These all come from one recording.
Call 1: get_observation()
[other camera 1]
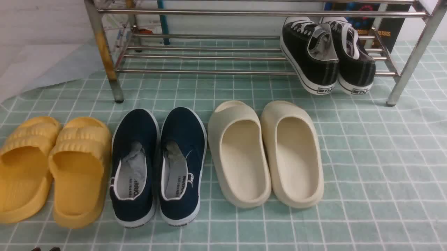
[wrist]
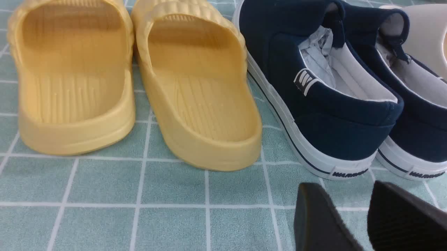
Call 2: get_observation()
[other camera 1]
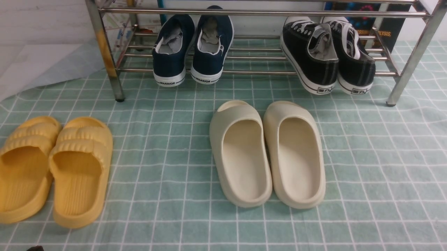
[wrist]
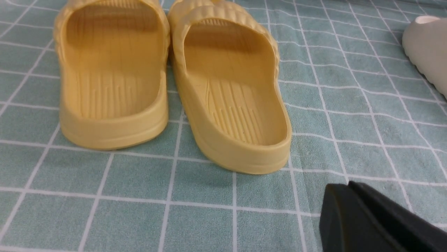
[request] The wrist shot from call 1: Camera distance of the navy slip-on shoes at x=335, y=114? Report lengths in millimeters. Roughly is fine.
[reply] 222 millimetres
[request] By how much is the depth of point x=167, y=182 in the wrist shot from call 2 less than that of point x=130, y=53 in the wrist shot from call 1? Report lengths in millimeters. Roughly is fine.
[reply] 50 millimetres
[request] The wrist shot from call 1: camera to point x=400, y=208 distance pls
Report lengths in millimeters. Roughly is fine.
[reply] 98 millimetres
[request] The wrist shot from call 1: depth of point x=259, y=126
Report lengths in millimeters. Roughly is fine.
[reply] 246 millimetres
